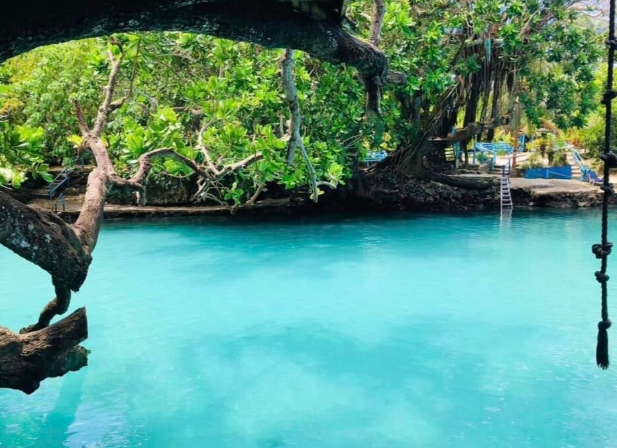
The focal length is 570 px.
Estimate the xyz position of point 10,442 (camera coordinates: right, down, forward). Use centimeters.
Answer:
(-240, 176, 463)

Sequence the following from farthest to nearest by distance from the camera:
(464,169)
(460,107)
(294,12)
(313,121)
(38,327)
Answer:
(464,169), (460,107), (313,121), (38,327), (294,12)

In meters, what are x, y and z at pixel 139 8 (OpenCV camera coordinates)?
(-0.68, -0.87, 2.32)

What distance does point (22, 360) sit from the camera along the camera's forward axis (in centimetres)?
326

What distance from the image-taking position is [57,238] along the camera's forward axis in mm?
3105

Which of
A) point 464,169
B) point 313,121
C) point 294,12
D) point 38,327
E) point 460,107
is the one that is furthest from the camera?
point 464,169

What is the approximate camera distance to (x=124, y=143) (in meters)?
4.73

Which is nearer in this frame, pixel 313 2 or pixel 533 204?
pixel 313 2

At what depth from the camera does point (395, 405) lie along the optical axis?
16.9ft

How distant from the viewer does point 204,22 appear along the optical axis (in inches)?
101

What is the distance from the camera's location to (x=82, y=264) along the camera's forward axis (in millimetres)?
3308

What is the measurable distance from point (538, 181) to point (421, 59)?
9.85m

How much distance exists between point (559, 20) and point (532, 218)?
5.62 meters

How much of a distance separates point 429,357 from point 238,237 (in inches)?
338

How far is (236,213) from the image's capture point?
17.9 m

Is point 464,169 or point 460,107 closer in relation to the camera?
point 460,107

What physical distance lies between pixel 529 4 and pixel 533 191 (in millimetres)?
7232

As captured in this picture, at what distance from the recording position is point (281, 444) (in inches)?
178

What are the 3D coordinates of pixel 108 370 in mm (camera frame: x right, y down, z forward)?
(-2130, 1563, 6090)

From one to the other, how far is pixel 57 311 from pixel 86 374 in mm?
2482

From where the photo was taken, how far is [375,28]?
3873 millimetres

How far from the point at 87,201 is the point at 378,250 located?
9070 mm

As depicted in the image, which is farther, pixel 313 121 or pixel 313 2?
pixel 313 121
